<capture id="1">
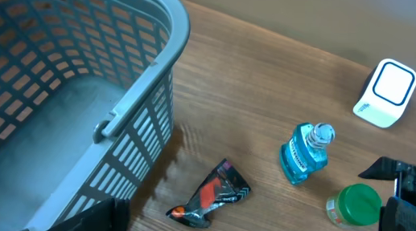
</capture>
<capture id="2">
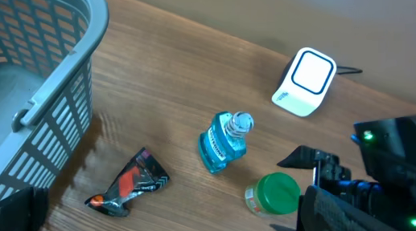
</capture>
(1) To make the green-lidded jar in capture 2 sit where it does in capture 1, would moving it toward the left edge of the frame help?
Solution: no
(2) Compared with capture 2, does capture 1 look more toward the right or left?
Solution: left
